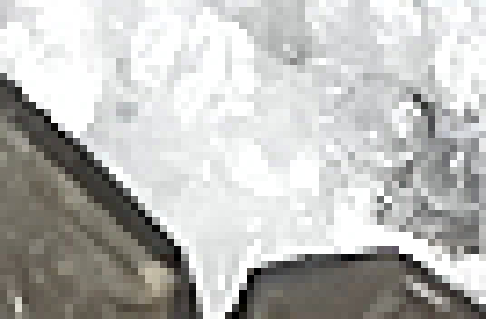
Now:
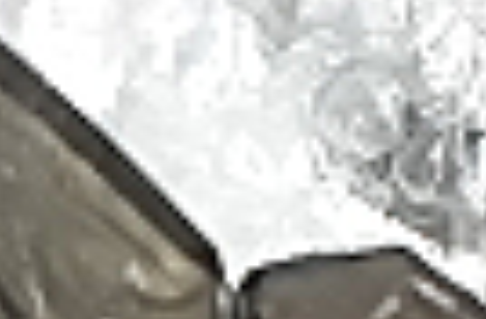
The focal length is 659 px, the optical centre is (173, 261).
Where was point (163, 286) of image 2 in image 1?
moved
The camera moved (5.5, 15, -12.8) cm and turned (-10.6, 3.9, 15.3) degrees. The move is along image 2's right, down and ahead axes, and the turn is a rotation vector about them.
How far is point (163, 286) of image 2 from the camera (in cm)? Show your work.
Match in image 1: it moved, so can't triangulate
Depth by eye ~ 11.9 cm
